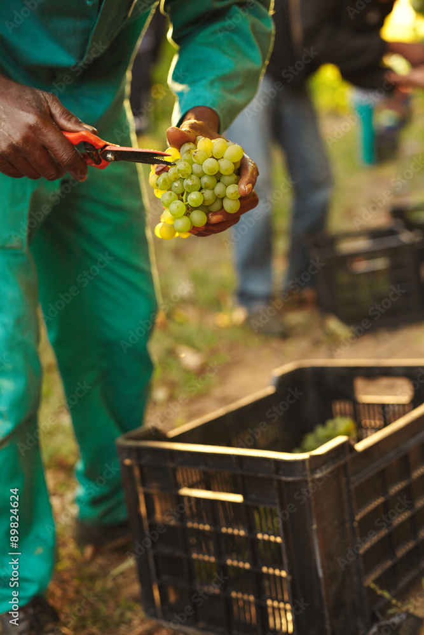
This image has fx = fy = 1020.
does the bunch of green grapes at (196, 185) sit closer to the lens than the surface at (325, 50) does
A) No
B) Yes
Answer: B
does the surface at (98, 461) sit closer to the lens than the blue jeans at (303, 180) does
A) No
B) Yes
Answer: B
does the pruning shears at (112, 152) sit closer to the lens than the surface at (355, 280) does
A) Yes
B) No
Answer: A
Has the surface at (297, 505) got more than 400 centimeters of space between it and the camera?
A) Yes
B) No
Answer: B
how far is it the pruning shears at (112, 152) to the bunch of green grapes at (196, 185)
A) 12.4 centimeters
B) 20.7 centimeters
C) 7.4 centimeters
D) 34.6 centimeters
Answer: A
